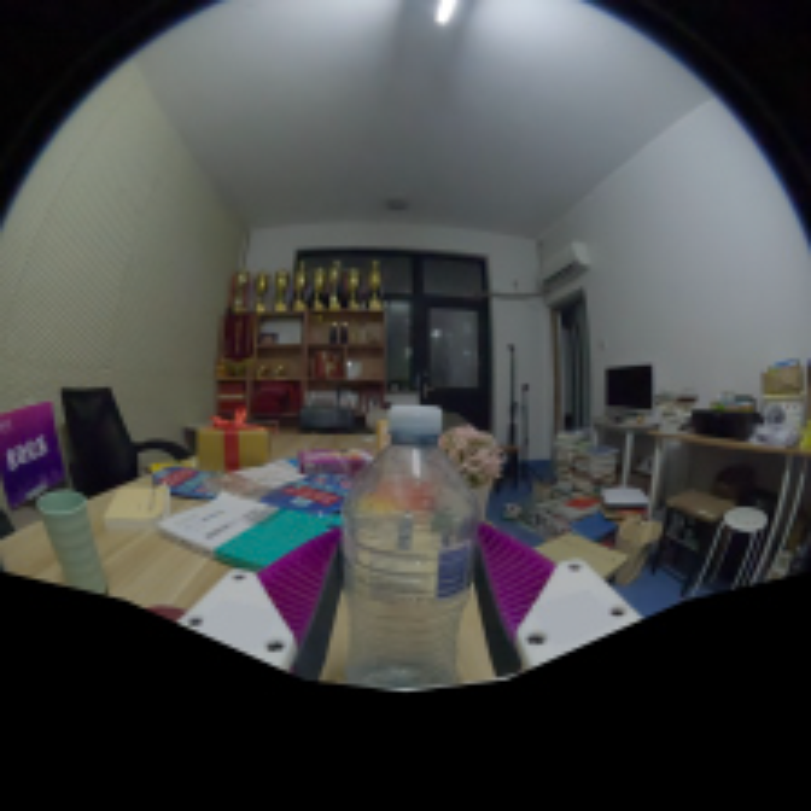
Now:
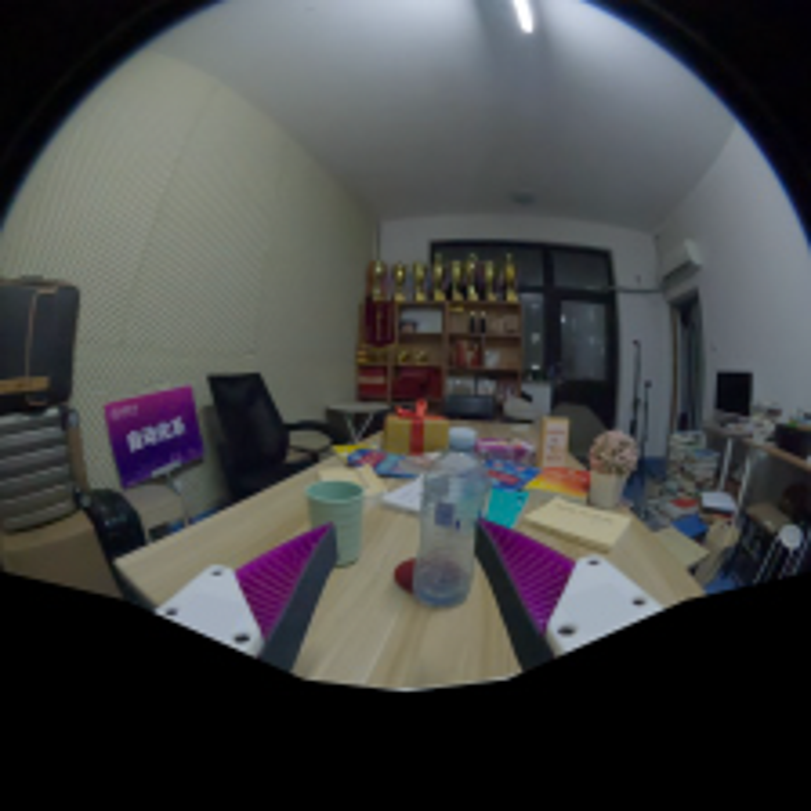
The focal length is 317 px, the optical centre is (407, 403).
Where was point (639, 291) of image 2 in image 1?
[515, 296]
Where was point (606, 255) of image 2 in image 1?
[481, 261]
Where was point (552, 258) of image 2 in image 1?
[421, 266]
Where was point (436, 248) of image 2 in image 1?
[302, 256]
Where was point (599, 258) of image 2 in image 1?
[473, 265]
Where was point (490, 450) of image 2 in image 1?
[319, 463]
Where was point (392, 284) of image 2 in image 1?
[254, 294]
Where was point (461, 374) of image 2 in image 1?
[322, 387]
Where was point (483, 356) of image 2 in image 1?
[344, 367]
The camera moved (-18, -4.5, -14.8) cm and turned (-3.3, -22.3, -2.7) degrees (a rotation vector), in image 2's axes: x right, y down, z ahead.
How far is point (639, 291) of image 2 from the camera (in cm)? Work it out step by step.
Same point in image 1: (515, 296)
Lens distortion: too large to triangulate
Estimated depth: about 290.5 cm
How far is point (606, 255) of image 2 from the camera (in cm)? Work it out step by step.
Same point in image 1: (481, 261)
Lens distortion: too large to triangulate
Estimated depth: about 301.0 cm
